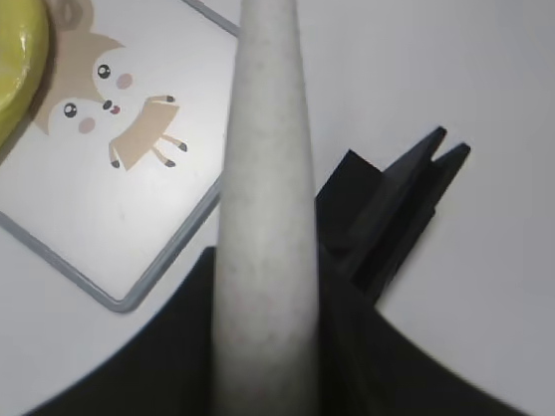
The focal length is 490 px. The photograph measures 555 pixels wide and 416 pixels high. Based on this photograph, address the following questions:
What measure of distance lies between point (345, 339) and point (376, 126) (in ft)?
1.016

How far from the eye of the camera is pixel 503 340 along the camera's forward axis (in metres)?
0.353

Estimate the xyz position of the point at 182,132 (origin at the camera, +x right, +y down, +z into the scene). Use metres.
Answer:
(-0.070, -0.056, 0.358)

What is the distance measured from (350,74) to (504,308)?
20.4 centimetres

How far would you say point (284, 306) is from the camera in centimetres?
8.8

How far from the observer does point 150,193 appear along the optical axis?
1.151 ft

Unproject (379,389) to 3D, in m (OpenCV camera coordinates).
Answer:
(0.013, 0.023, 0.065)

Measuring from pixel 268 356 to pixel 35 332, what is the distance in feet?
1.009

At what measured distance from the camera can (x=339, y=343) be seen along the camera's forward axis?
7.8cm

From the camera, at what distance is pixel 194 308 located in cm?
9.1

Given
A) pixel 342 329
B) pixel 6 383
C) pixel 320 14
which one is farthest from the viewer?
pixel 320 14

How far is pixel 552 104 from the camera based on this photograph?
37.5 cm

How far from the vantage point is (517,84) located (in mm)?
376

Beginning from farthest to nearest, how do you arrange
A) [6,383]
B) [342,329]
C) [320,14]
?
1. [320,14]
2. [6,383]
3. [342,329]

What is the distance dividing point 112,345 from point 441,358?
22.8cm

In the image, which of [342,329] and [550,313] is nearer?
[342,329]

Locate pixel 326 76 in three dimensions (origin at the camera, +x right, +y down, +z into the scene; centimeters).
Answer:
(3.7, -10.1, 37.1)

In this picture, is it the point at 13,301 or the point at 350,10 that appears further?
the point at 350,10

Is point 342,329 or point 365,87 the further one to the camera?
point 365,87

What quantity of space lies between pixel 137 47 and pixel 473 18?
262 mm

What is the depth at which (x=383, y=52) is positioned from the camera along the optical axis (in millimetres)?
375

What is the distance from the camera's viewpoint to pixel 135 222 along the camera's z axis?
348mm

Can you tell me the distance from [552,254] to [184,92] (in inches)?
11.57
